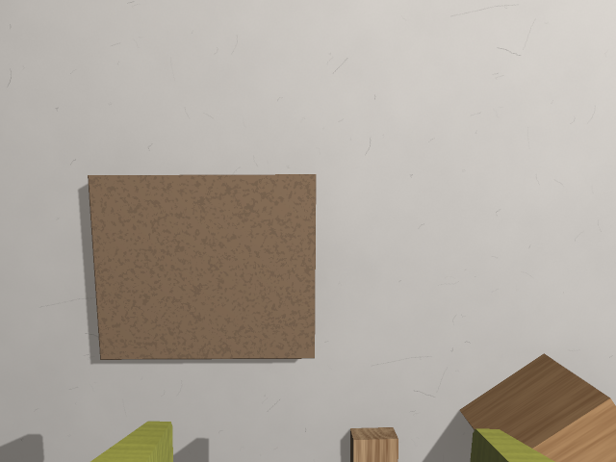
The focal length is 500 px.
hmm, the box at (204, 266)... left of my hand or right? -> left
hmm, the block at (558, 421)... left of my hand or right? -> right
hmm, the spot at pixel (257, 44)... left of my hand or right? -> left
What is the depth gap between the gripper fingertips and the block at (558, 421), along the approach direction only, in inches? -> 4.7 inches
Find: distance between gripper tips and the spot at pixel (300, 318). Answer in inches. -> 5.9 inches
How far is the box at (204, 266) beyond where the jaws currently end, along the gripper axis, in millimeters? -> 148 millimeters
